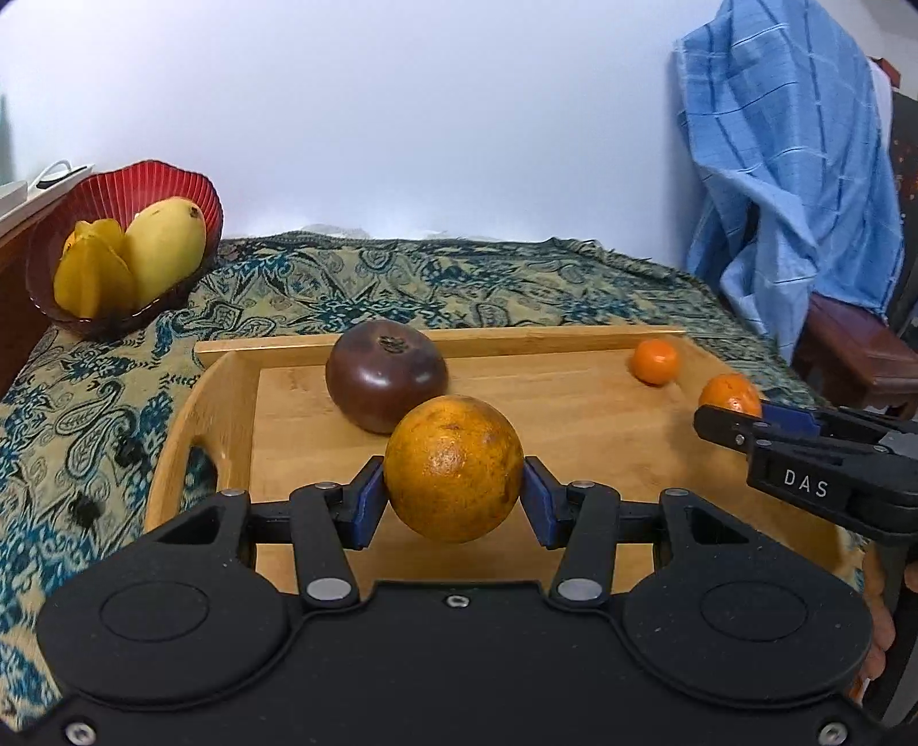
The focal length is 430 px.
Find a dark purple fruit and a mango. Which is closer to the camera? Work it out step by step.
Dark purple fruit: pixel (386, 376), depth ≈ 20.9 cm
Mango: pixel (164, 250), depth ≈ 28.2 cm
Depths: 20.9 < 28.2
Answer: dark purple fruit
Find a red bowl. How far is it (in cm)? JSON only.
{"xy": [172, 184], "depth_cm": 35.8}
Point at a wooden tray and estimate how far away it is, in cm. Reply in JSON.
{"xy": [574, 436], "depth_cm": 24.8}
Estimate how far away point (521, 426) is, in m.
0.25
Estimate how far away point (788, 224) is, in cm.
45.3
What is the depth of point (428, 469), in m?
0.12
